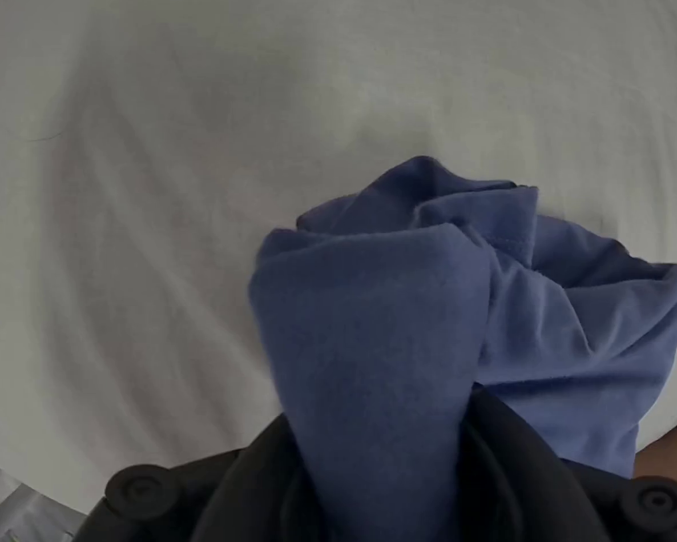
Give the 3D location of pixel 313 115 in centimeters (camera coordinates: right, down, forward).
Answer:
(-1.5, -7.5, 14.7)

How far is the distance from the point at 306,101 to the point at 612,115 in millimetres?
219

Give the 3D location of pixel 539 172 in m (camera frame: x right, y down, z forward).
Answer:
(0.116, -0.056, 0.157)

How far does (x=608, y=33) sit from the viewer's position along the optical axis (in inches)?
6.12

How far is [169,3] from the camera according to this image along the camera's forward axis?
131 mm

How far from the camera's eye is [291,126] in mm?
147

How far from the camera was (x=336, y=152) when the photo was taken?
15.0 cm

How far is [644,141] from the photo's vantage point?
16.3cm

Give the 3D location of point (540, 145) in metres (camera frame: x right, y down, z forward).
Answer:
(0.117, -0.073, 0.154)

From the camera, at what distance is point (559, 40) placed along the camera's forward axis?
15.0 centimetres

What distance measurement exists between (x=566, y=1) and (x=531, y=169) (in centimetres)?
17.1

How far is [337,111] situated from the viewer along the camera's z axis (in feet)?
0.484

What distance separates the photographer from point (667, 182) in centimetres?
16.9

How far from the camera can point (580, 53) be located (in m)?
0.153
